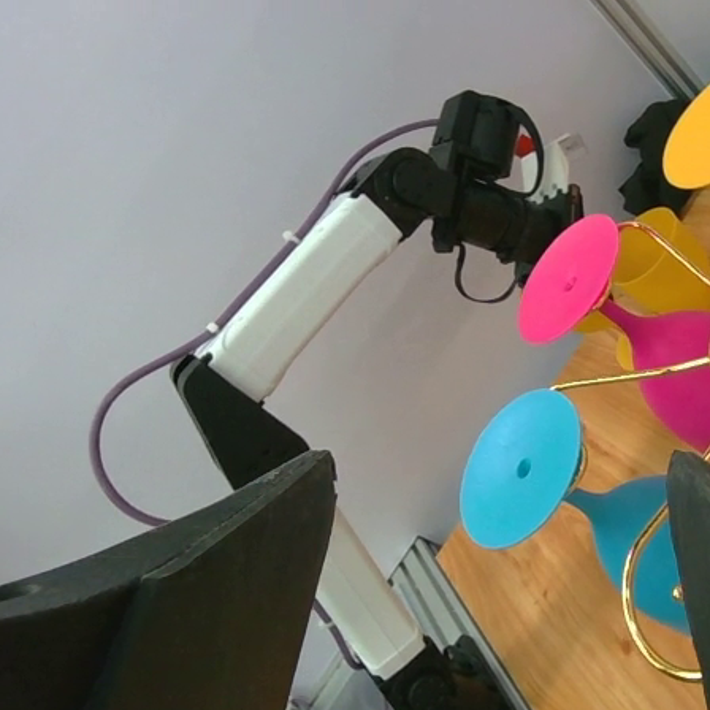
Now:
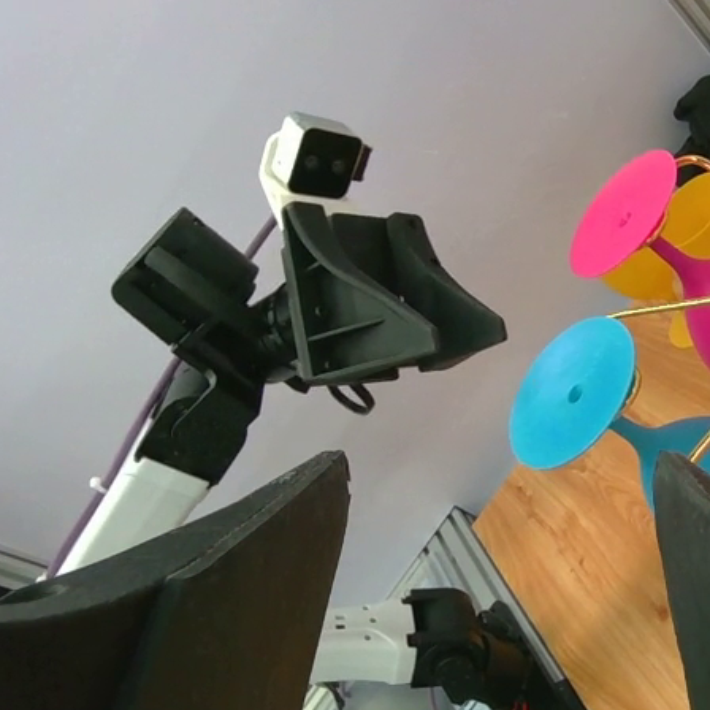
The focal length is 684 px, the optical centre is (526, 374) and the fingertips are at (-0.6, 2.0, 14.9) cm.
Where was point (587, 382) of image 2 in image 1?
[535, 456]
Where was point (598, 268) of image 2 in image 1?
[546, 335]
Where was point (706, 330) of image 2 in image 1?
[655, 388]
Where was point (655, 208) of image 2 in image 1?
[599, 276]
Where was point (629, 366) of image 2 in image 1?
[576, 442]
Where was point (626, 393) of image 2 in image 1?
[575, 470]
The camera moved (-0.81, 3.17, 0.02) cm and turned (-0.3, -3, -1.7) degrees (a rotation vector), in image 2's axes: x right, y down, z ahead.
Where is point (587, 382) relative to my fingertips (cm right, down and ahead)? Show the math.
Same point in image 1: (535, 456)
Lens distortion: small
With the camera's turn undone = (535, 456) rotated by (0.3, 3, 1.7) degrees = (568, 453)
Shift in y = 453 - 382 = 71 px
Pixels from centre = 453 - 374 = 79 px
Depth = (focal length × move down - pixels from centre × move ahead) / shift = (684 × 3.17 - 79 × 0.02) / 71 = (2168.28 - 1.58) / 71 = 2166.7 / 71 = 30.5 cm
Right of the camera = (x - centre x) × depth / focal length = (587 - 526) × 30.5 / 684 = 2.7 cm
Down from the camera = (y - centre y) × depth / focal length = (382 - 374) × 30.5 / 684 = 0.4 cm
Offset = (right, down, depth) - fingertips = (2.7, 0.4, 30.5) - (-0.6, 2.0, 14.9) = (3.3, -1.6, 15.6) cm
Is that point where the fingertips would close? no
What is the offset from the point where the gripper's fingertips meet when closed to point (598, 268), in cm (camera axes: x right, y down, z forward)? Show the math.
Same point in image 1: (546, 335)
Lens distortion: small
With the camera's turn undone = (546, 335) rotated by (0.3, 3, 1.7) degrees = (583, 332)
Shift in y = 332 - 268 = 64 px
Pixels from centre = 332 - 374 = -42 px
Depth = (focal length × move down - pixels from centre × move ahead) / shift = (684 × 3.17 - (-42) × 0.02) / 64 = (2168.28 - (-0.84)) / 64 = 2169.12 / 64 = 33.9 cm
Right of the camera = (x - centre x) × depth / focal length = (598 - 526) × 33.9 / 684 = 3.6 cm
Down from the camera = (y - centre y) × depth / focal length = (268 - 374) × 33.9 / 684 = -5.3 cm
Offset = (right, down, depth) - fingertips = (3.6, -5.3, 33.9) - (-0.6, 2.0, 14.9) = (4.2, -7.3, 19.0) cm
Is that point where the fingertips would close? no
